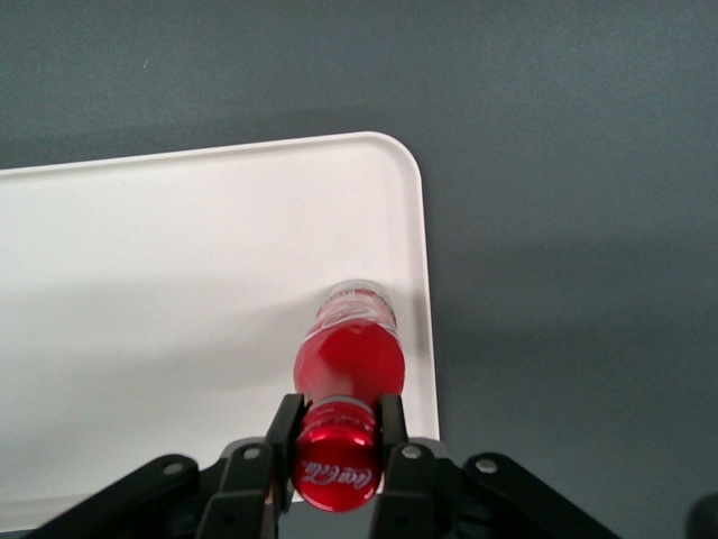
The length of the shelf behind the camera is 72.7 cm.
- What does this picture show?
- It shows a black gripper holding a red Coca-Cola bottle over a pale tray on a grey surface.
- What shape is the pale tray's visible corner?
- The corner is rounded.
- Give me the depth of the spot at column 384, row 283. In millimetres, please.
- 308 mm.
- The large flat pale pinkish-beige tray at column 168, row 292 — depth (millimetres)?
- 304 mm.
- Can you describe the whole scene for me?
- A black two-fingered gripper is holding a small red Coca-Cola bottle by its top end. Next to and beneath the bottle is a large pale tray with rounded corners, lying on a plain dark grey surface.
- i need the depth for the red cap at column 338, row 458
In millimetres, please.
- 127 mm.
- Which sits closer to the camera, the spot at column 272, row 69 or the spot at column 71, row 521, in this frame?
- The spot at column 71, row 521.
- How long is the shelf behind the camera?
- 72.7 cm
